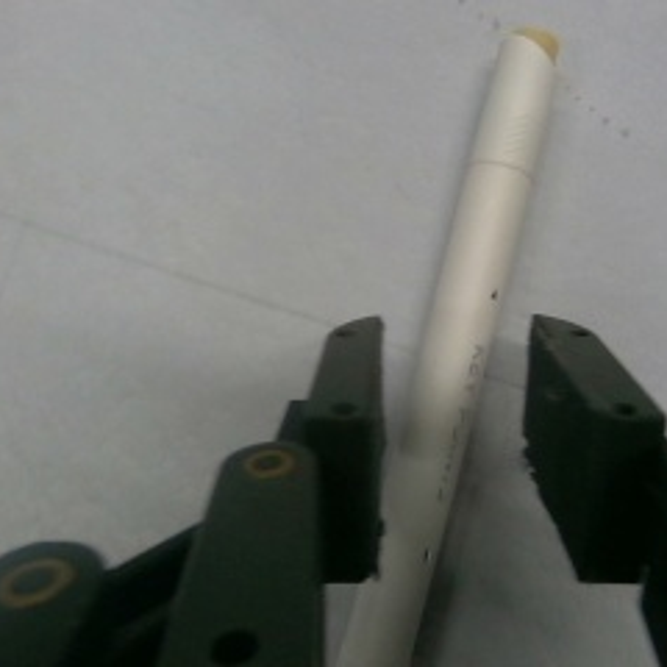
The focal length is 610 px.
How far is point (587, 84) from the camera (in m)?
0.124
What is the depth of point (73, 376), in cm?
12.5
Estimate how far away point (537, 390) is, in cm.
9.1
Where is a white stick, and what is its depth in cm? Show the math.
Pixel: (498, 179)
Edge pixels: (424, 344), (483, 359)
Size in the image = sqrt((483 - 424)^2 + (359 - 344)^2) = 61 px
Actual size: about 1.2 cm
Depth = focal length * actual size / size in the image = 610 * 1.2 / 61 = 12.0 cm
